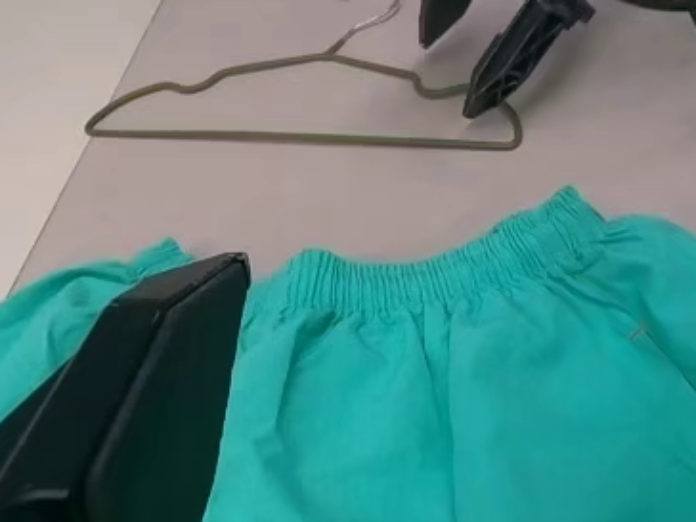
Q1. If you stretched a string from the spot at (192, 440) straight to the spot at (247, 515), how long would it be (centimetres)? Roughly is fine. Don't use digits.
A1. Nineteen centimetres.

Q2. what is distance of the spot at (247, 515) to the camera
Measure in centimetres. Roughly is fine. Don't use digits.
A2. Twenty-six centimetres.

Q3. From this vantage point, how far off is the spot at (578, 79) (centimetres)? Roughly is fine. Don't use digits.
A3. Forty-two centimetres.

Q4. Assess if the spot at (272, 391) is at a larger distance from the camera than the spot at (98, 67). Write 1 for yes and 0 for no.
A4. 0

